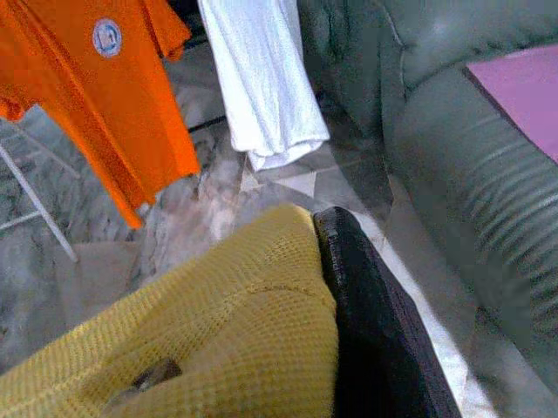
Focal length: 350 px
What distance is pixel x=309, y=102 from the camera at? I need it in millimeters. Tell me briefly.
Roughly 852 mm.

Estimate the distance between the camera and pixel x=466, y=349. I need it in millimeters. Tell me briefly.
About 726 mm.

Measure how far pixel x=218, y=145 and pixel x=309, y=102 are from each other. I need it in millimeters. Tell me briefly.
Roughly 468 mm in a straight line.

When you look at this photo, can you tell me which of the two, pixel x=219, y=302 or pixel x=479, y=351, is positioned farther away from the camera that took it? Answer in a sentence.
Pixel x=479, y=351 lies farther out.

Estimate the real-world distance between pixel x=101, y=85 and pixel x=479, y=351. I need it in millimeters. Answer in a sentence.
My estimate is 939 mm.

Tell me if pixel x=218, y=145 is beyond 3000 mm from the camera. Reply YES or NO.
NO

How far does the camera sit from pixel x=139, y=392? I need it in millimeters. Tell me briefly.
60 mm from the camera.

depth from camera for pixel x=101, y=85
I need it in millimeters. Tell me briefly.
703 mm.

